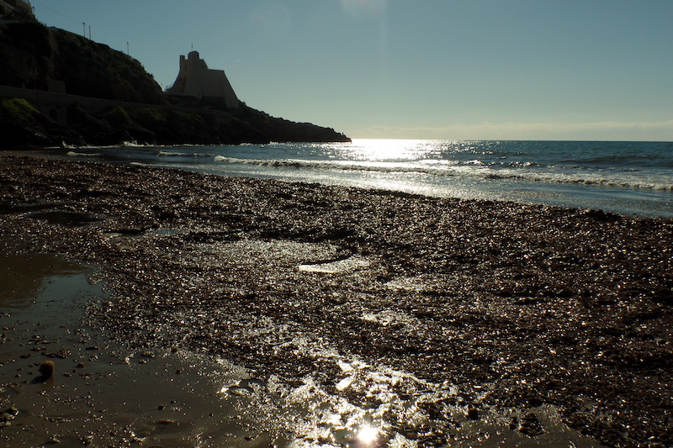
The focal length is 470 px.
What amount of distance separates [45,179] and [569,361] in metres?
13.9

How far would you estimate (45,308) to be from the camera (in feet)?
14.9

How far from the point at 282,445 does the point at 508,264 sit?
4.90 metres

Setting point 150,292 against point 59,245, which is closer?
point 150,292

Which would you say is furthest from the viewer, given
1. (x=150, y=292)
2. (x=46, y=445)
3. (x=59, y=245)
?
(x=59, y=245)

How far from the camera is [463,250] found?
7289 millimetres

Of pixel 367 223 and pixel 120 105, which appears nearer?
pixel 367 223

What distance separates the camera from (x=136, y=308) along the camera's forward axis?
466 centimetres

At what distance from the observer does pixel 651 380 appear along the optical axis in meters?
3.49

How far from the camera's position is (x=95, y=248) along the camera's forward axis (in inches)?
270

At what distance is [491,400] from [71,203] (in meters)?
9.99

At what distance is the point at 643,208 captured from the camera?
42.8 ft

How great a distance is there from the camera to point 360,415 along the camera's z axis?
2.97 m

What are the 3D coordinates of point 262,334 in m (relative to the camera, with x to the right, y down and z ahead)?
(-0.66, 0.98, 4.15)

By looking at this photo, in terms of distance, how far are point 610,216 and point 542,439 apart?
892 centimetres

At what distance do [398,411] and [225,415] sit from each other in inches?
43.4

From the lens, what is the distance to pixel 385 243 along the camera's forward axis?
7.88m

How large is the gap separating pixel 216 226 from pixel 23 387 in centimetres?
589

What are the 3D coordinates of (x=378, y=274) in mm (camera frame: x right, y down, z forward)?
(548, 665, 6172)

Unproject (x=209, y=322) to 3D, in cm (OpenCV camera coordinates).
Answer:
(-118, 92, 439)

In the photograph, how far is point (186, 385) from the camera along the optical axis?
3279 millimetres

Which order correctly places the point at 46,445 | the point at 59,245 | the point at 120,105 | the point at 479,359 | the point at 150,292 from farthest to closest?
the point at 120,105
the point at 59,245
the point at 150,292
the point at 479,359
the point at 46,445

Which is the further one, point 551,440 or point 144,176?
point 144,176
